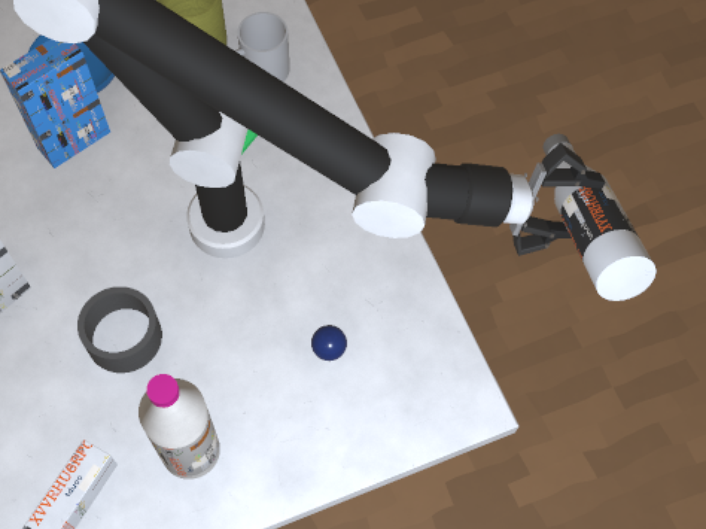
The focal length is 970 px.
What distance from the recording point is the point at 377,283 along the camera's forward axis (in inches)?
47.55

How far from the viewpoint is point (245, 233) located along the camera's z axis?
3.920ft

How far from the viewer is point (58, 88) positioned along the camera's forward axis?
3.816 ft

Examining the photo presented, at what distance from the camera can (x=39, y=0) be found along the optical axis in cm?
83.5

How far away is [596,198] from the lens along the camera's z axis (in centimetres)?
101.3

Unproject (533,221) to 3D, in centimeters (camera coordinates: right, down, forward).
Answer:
(19.6, -4.7, 105.7)

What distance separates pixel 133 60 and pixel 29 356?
0.42 m

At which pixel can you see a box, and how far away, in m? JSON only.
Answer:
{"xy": [57, 100], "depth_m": 1.176}

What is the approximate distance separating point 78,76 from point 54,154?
125 millimetres

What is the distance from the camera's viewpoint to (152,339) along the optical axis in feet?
3.69

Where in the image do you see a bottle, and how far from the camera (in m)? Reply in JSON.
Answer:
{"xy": [602, 236], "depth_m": 0.975}

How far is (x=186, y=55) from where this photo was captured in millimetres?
882

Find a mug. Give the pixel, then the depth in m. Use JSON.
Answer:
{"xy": [264, 37], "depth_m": 1.338}

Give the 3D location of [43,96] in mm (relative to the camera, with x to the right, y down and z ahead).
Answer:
(-371, -202, 1154)

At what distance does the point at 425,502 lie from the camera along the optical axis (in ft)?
6.06

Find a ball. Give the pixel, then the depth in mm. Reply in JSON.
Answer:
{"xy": [328, 343], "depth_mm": 1126}

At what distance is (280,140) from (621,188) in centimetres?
140.8
